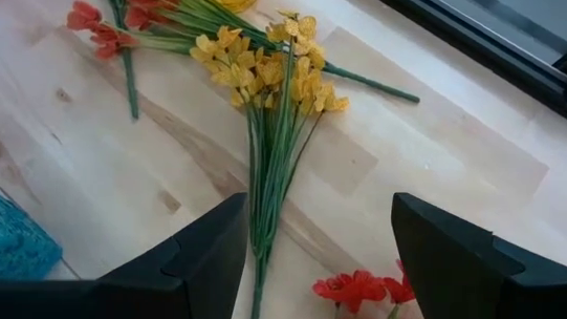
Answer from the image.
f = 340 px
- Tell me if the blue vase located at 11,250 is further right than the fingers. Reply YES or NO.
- NO
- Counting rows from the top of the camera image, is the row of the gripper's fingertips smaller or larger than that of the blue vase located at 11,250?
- The row number is smaller for the gripper's fingertips.
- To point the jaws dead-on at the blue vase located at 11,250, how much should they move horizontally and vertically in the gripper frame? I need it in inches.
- It's 6.8 in left and 2.5 in down in the gripper's frame.
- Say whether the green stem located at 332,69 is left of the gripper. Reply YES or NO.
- NO
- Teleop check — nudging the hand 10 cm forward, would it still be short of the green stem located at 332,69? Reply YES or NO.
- YES
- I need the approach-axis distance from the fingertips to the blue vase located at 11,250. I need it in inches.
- I'd say 2.4 in.
